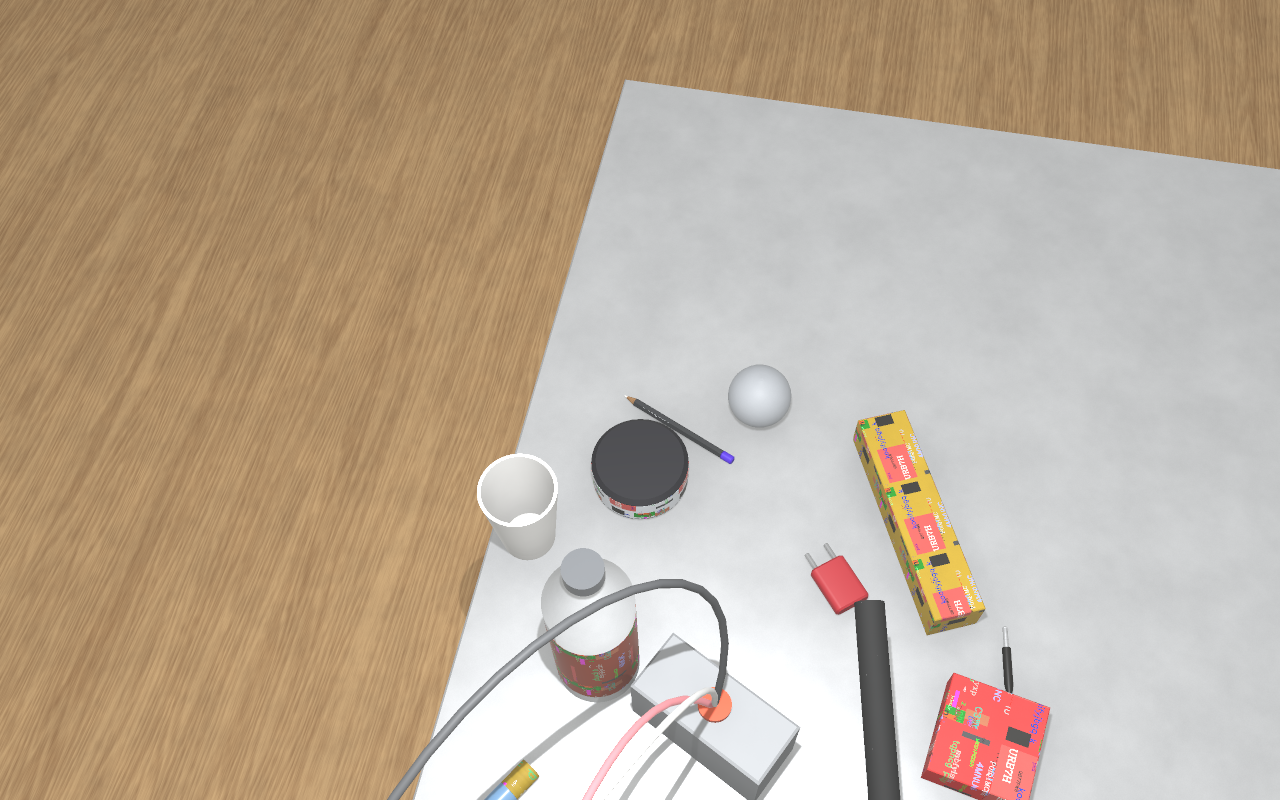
Question: What does the can measure across? Tell me briefly.
Answer: My estimate is 8.3 centimetres.

Question: Give me the depth of the can. Tell me briefly.
Answer: Around 102.7 centimetres.

Question: Width across the ball, please. Tell me briefly.
Answer: Best guess: 5.5 centimetres.

